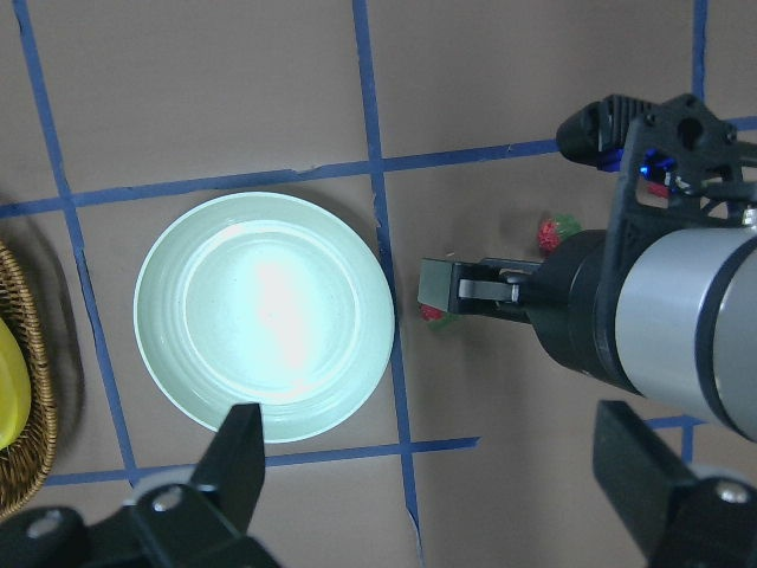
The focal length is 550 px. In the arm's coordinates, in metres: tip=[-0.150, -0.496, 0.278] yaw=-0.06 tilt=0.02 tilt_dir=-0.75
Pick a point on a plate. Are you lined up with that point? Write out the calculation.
Plate: pixel (264, 307)
Going straight down, the gripper lands at: (406, 255)
Offset right in the picture ≈ -0.113 m
Offset up in the picture ≈ -0.039 m
Picture right, in the arm's axes = (cos(yaw), sin(yaw)) = (cos(-0.06), sin(-0.06)) = (0.998, -0.060)
Picture up, in the arm's axes = (-sin(yaw), cos(yaw)) = (0.060, 0.998)
Move = offset right × picture right + offset up × picture up = -0.113 × (0.998, -0.060) + (-0.039) × (0.060, 0.998) = (-0.115, -0.032) m
New position = tip + move = (-0.150, -0.496) + (-0.115, -0.032) = (-0.265, -0.528) m
Distance to move = √((-0.115)² + (-0.032)²) = 0.119 m
Lined up (within 0.02 m)? 0.119 ≥ 0.02, so no
